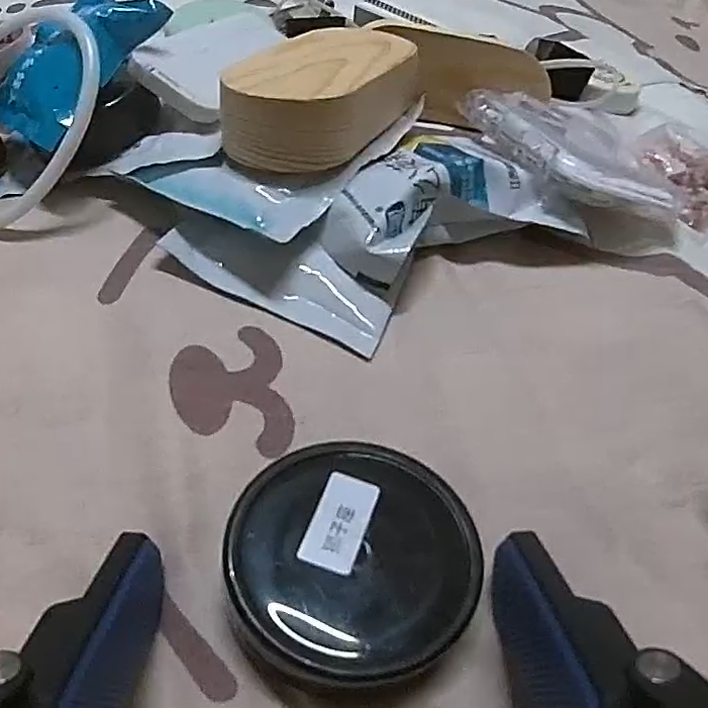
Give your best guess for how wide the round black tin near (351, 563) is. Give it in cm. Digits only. 4.8
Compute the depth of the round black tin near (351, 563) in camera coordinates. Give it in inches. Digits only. 4.3
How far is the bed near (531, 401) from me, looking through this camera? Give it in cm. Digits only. 15.3
